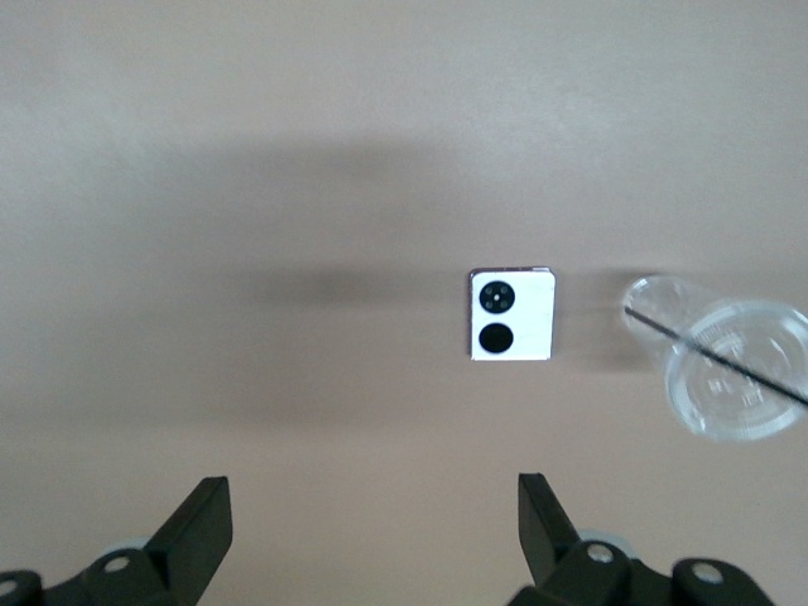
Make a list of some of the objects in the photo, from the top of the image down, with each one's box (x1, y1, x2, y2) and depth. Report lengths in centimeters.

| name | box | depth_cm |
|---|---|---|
| clear plastic cup | [622, 275, 808, 441] | 32.5 |
| black straw | [624, 306, 808, 407] | 29.7 |

